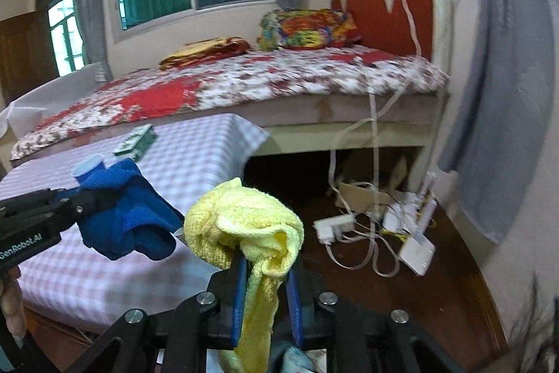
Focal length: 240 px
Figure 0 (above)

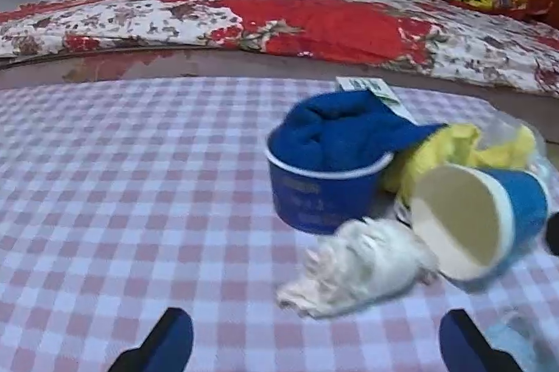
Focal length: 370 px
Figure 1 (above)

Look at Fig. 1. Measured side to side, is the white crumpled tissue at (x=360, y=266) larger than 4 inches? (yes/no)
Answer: No
